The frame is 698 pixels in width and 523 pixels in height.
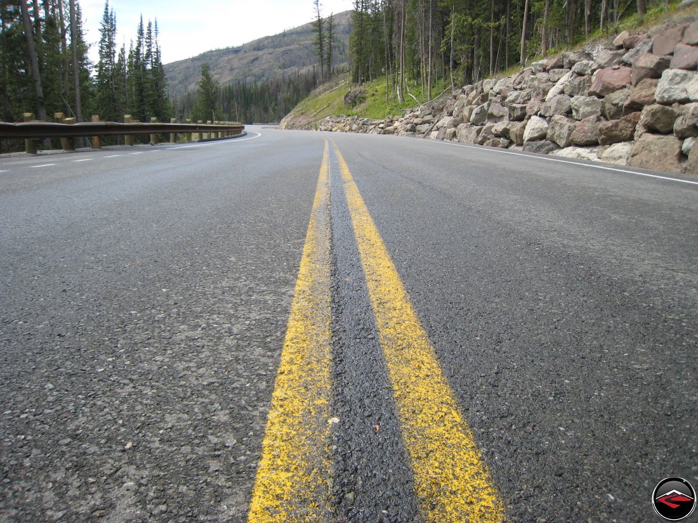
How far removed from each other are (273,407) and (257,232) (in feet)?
7.21

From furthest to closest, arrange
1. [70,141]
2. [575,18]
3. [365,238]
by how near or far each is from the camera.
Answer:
[575,18], [70,141], [365,238]

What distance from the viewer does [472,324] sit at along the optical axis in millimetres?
1790

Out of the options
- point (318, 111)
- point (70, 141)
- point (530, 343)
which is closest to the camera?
point (530, 343)

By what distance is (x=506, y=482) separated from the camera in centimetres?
101

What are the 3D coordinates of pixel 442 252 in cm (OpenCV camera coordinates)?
(60, -6, 273)

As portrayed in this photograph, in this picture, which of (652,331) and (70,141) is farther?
(70,141)

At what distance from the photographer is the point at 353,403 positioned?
1.27m

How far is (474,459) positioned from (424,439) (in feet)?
0.45

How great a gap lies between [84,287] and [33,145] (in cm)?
1148

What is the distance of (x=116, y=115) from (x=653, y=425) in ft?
195

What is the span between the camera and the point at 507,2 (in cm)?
3766

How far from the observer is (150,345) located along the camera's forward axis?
5.33 feet

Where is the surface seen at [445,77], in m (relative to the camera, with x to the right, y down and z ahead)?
(11.53, -21.99, 50.91)

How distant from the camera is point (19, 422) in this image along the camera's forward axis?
3.92 feet

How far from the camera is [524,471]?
3.42 feet

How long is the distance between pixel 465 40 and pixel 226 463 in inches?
1859

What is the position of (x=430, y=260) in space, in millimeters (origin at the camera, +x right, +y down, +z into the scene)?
(491, -4, 2574)

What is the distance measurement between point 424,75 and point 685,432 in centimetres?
5240

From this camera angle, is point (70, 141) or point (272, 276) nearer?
point (272, 276)

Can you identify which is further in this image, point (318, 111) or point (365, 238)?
point (318, 111)

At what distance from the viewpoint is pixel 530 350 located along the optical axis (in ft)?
5.21

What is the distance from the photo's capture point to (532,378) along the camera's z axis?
1.41 metres
